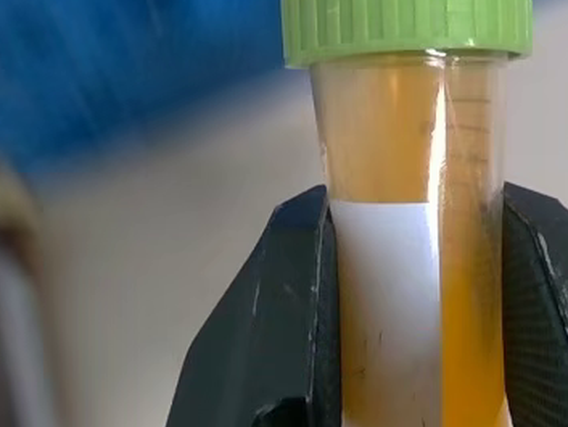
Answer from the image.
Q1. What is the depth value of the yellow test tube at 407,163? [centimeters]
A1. About 8 cm from the camera.

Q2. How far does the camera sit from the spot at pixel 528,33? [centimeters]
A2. It's roughly 8 cm from the lens.

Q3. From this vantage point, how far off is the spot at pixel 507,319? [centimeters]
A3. It's roughly 8 cm from the lens.

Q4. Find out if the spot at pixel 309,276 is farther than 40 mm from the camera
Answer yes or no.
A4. Yes.

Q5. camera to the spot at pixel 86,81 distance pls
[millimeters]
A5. The camera is 175 mm from the spot at pixel 86,81.

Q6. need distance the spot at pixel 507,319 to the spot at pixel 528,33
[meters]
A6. Estimated: 0.04 m.

